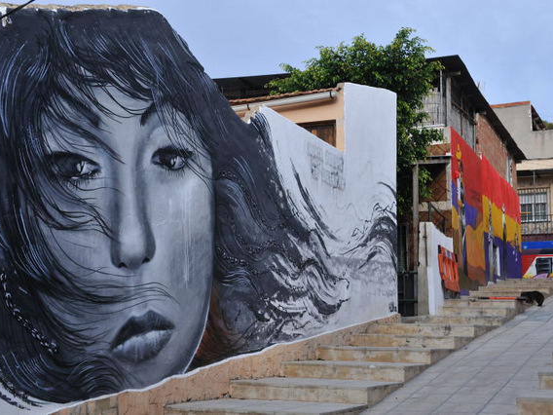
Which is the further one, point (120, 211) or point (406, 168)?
point (406, 168)

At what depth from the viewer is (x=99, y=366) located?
6936mm

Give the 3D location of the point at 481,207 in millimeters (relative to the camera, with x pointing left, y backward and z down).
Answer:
(-5791, -21870, -14)

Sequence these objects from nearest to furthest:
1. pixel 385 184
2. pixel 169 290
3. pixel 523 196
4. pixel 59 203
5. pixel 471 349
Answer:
pixel 59 203 → pixel 169 290 → pixel 471 349 → pixel 385 184 → pixel 523 196

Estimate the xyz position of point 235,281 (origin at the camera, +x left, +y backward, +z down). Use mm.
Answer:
(484, -9074, 860)

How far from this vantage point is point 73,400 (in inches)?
260

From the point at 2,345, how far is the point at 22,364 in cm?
27

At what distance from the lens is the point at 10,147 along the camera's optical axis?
20.4 feet

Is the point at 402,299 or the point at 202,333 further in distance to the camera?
the point at 402,299

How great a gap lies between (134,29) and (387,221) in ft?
24.0

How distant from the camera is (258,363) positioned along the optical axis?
31.3 feet

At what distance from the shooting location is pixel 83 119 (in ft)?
22.9

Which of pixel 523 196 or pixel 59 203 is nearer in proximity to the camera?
pixel 59 203

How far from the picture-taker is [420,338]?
11.7m

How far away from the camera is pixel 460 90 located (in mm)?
21936

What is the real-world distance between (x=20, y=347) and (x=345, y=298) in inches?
260

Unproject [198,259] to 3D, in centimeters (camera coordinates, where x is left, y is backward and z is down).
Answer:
(84, -836, 56)

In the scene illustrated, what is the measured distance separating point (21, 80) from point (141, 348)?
2740 mm

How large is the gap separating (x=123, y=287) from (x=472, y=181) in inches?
595

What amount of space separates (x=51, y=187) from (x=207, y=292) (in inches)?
98.5

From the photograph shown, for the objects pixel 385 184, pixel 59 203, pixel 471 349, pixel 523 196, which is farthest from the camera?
pixel 523 196

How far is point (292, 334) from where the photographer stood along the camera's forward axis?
10382 mm

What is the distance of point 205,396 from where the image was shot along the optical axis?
8458mm
